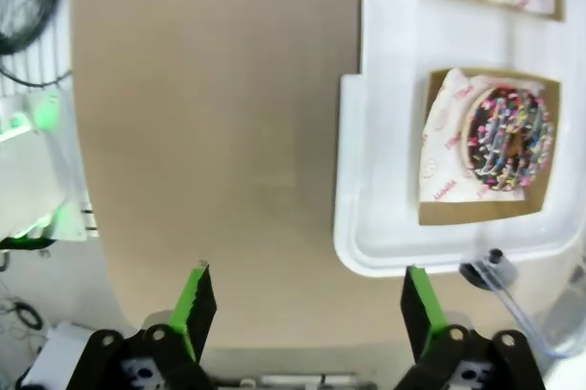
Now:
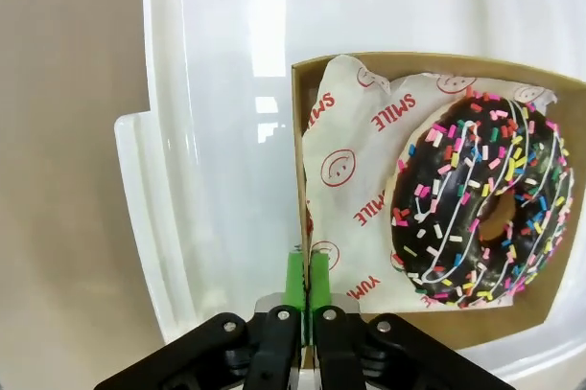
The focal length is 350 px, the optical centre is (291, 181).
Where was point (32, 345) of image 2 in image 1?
[188, 239]
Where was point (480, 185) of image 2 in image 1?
[505, 127]
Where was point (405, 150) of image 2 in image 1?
[471, 111]
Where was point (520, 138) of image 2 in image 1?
[522, 106]
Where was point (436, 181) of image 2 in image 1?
[487, 124]
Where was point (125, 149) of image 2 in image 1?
[348, 93]
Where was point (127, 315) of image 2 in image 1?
[295, 201]
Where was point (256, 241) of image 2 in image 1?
[395, 151]
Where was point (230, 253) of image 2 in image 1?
[380, 156]
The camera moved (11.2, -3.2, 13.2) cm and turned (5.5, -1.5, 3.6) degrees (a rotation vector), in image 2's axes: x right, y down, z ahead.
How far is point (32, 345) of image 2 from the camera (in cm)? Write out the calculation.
Match in image 1: (188, 239)
Lens distortion: too large to triangulate
Depth ≈ 19.4 cm
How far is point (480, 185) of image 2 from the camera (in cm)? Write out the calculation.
Match in image 1: (505, 127)
Lens distortion: too large to triangulate
Depth ≈ 11.7 cm
